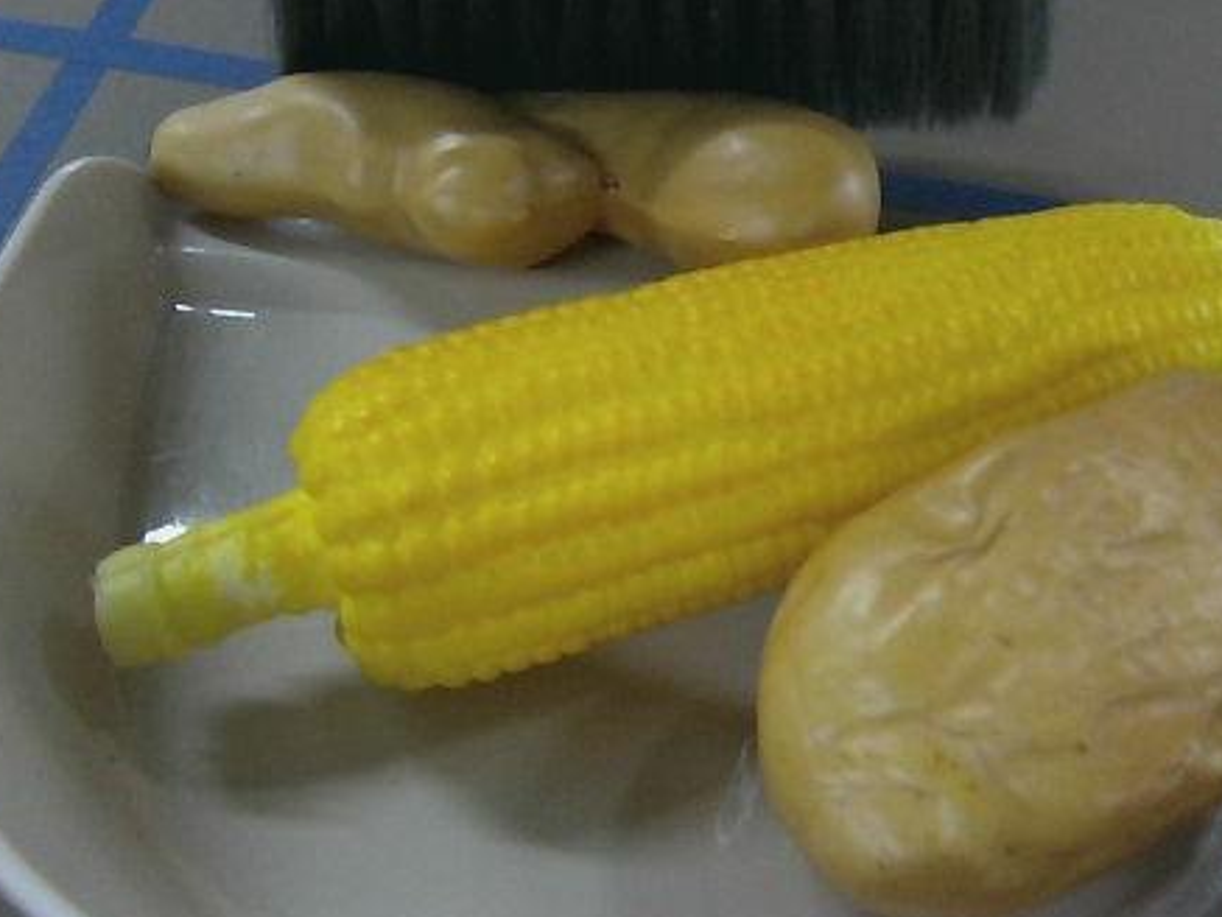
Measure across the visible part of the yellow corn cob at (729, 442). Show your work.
Physical span ≈ 4.7 cm
Edge pixels: (680, 275), (773, 586)
Span in pixels = sqrt((773 - 680)^2 + (586 - 275)^2) = 325 px
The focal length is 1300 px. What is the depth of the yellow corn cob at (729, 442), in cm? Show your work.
Distance from the camera = focal length * physical span / span in pixels = 1300 * 4.7 / 325 = 18.8 cm
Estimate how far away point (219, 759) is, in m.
0.20
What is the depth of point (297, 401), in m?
0.23
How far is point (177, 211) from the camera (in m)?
0.25
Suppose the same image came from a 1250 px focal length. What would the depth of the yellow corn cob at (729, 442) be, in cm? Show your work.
Distance from the camera = focal length * physical span / span in pixels = 1250 * 4.7 / 325 = 18.1 cm
